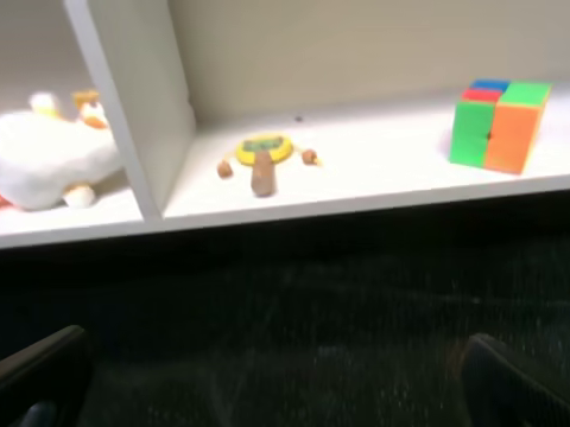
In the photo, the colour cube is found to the right of the gripper.
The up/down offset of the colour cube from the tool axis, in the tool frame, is 1.8 centimetres up.
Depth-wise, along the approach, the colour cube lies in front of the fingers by 19.1 centimetres.
